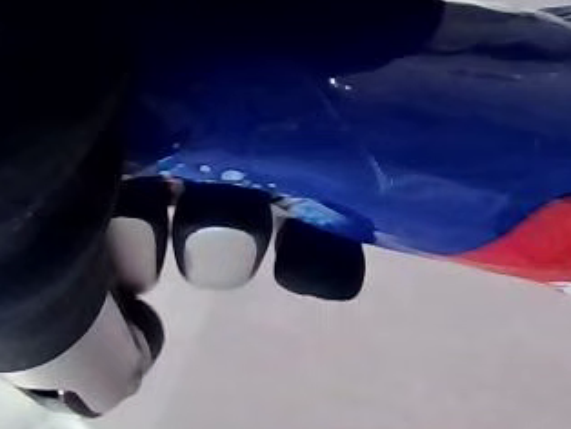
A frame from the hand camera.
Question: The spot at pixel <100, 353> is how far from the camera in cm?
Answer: It's 9.4 centimetres away.

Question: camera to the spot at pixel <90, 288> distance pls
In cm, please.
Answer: Roughly 7.7 centimetres from the viewpoint.

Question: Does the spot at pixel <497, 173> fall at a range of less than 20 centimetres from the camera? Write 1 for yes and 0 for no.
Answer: 1

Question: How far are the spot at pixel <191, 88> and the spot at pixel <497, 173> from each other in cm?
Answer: It comes to 4.7 centimetres.

